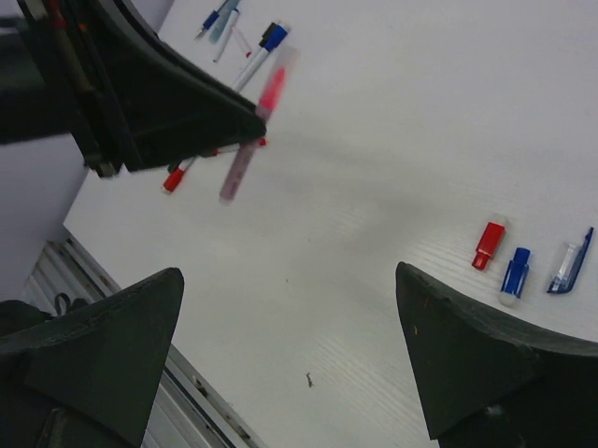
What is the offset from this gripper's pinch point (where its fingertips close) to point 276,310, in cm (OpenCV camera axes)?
(-1.8, 6.1, 20.4)

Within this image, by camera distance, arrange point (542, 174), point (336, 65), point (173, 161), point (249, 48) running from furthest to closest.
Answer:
point (249, 48), point (336, 65), point (542, 174), point (173, 161)

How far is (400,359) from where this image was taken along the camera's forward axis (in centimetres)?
27.7

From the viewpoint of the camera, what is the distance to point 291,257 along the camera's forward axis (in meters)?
0.361

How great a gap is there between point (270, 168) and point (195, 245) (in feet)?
0.431

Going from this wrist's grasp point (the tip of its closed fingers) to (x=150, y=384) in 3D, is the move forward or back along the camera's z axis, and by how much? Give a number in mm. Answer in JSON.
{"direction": "back", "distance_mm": 33}

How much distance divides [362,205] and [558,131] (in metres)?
0.156

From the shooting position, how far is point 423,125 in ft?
1.059

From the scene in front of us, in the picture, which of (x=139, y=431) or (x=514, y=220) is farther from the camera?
(x=514, y=220)

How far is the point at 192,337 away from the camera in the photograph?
0.405 meters

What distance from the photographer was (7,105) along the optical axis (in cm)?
18.5

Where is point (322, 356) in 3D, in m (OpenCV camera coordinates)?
(0.019, 0.110, 0.313)

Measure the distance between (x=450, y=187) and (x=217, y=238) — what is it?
25.8 cm

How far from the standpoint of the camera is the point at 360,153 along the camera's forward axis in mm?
351

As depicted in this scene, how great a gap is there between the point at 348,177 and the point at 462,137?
104mm

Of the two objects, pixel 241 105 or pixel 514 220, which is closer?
pixel 241 105

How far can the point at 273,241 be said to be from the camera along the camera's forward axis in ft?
1.246

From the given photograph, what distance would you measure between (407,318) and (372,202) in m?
0.207

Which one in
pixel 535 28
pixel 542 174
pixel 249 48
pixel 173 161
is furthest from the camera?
pixel 249 48

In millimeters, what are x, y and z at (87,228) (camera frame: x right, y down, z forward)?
(-354, 3, 606)

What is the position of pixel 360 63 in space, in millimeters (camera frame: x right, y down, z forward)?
(62, -171, 384)

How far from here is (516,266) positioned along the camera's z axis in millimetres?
243

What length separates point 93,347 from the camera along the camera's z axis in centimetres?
8.6

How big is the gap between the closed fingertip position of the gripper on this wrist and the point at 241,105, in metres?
0.129

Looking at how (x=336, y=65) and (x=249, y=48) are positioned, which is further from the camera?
(x=249, y=48)

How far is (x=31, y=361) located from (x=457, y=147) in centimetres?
30.6

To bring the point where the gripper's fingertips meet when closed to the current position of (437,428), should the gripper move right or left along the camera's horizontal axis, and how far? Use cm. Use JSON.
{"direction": "right", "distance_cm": 4.4}
